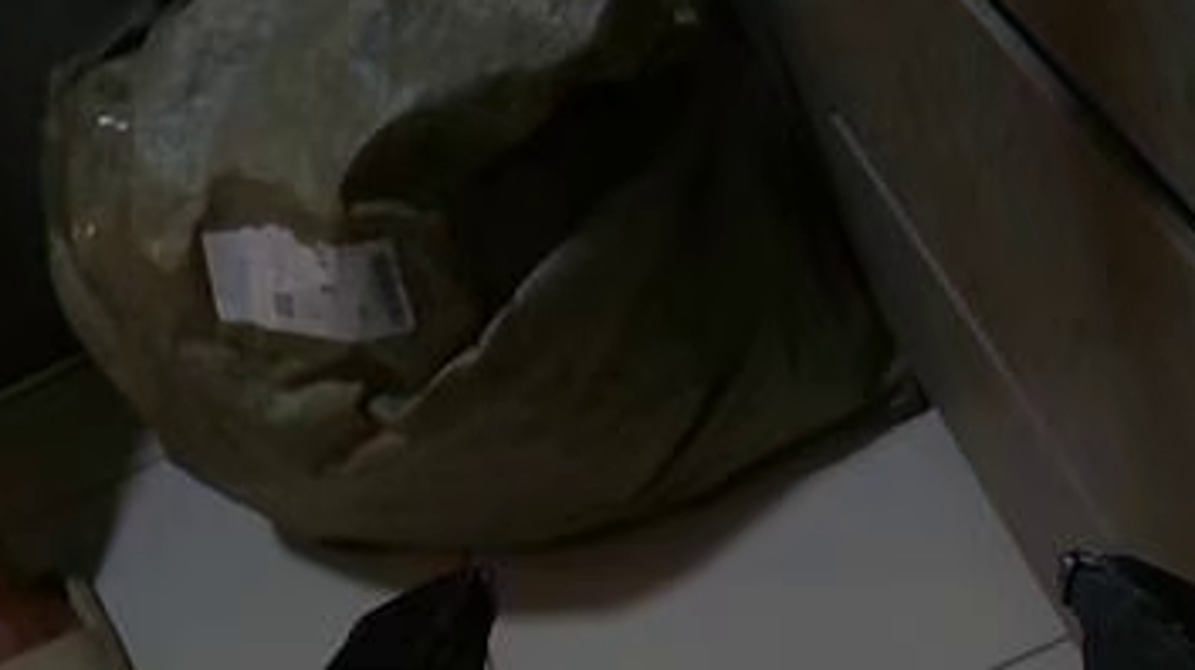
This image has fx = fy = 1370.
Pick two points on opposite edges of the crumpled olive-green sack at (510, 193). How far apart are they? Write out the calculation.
True size: about 49.4 cm
Endpoints: (121, 388), (753, 72)
Size in pixels = sqrt((753 - 121)^2 + (388 - 72)^2) = 707 px
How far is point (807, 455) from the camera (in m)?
1.064
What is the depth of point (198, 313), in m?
0.870
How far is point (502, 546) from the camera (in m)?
1.066
